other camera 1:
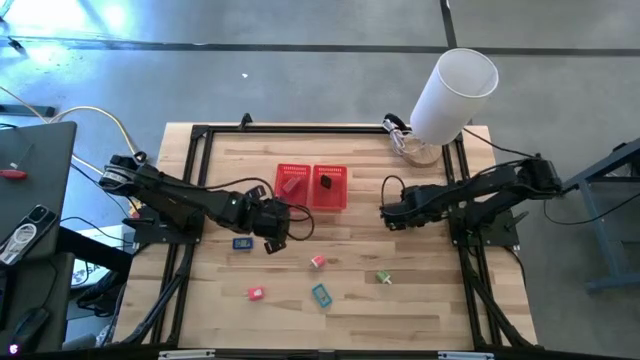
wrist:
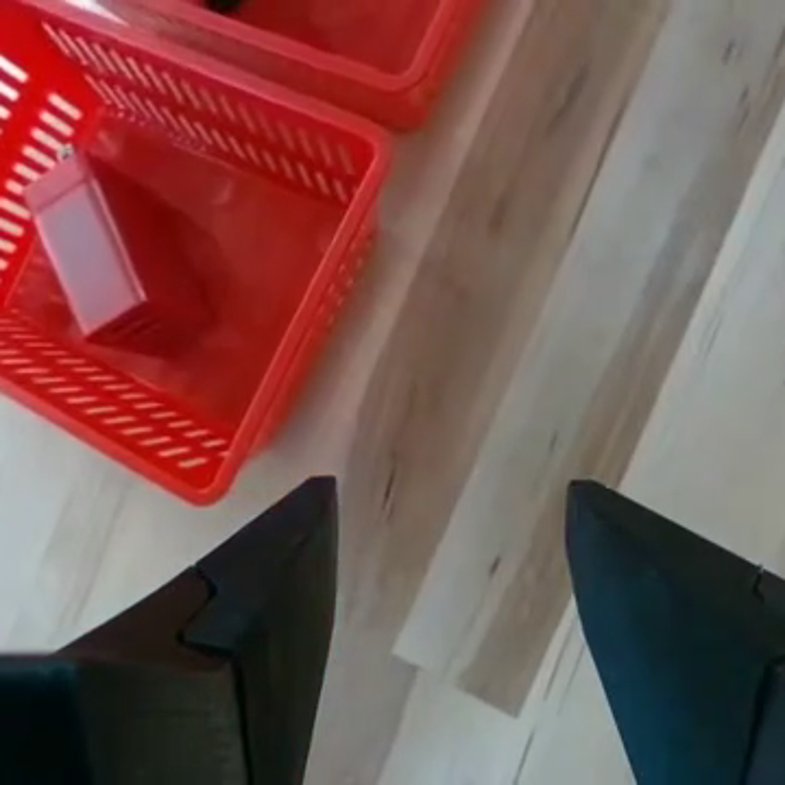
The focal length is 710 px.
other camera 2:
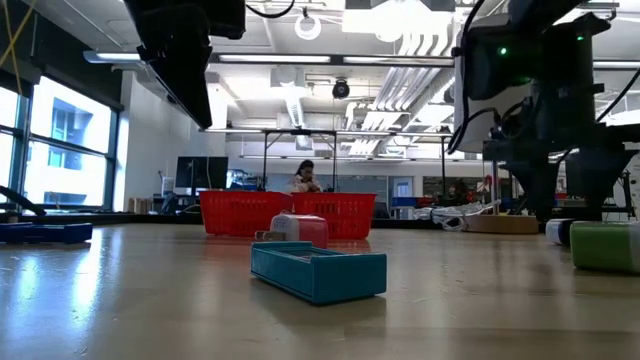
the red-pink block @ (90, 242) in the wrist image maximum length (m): 0.070
